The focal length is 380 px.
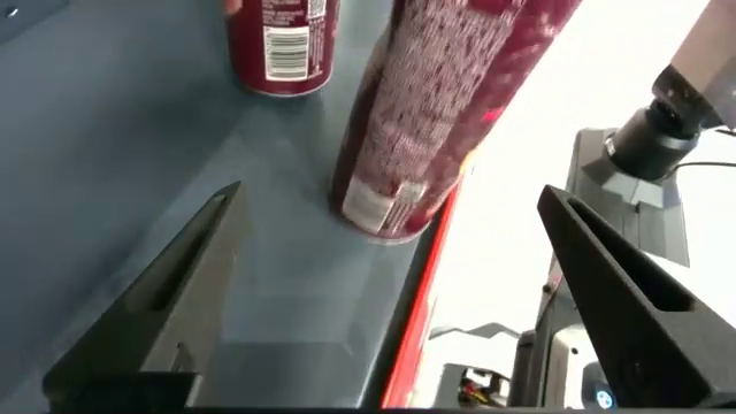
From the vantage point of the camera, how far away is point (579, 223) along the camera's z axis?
4.02 inches

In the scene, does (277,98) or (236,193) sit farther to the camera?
(277,98)

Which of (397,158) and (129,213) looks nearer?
(397,158)

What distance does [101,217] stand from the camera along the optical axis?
193mm

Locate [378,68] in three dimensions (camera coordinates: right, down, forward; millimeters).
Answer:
(5, -54, 137)

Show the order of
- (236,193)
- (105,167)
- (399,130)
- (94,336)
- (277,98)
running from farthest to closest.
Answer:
(277,98) > (105,167) > (399,130) > (236,193) > (94,336)

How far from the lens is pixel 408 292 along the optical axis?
0.669 feet

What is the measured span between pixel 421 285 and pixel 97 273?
16.2cm

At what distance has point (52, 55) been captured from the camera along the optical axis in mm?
236

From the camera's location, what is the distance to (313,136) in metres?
0.24

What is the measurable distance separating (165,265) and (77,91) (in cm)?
20.9

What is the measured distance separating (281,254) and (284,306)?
28 millimetres

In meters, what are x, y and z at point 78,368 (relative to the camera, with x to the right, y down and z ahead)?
(-0.049, 0.026, 0.064)

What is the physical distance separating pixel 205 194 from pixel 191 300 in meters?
0.14

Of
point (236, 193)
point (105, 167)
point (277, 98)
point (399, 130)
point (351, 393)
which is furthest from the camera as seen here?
point (277, 98)

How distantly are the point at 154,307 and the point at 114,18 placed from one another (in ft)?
0.89

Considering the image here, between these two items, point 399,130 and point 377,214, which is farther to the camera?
point 377,214

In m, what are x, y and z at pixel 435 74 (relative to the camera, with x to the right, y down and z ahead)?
(0.023, -0.046, 0.121)

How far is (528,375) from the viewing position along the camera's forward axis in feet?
1.43

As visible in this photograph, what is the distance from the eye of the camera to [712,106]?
1.273 ft

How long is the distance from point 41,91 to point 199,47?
3.77 inches

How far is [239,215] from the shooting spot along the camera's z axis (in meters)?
0.12

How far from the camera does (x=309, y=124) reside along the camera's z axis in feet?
0.81
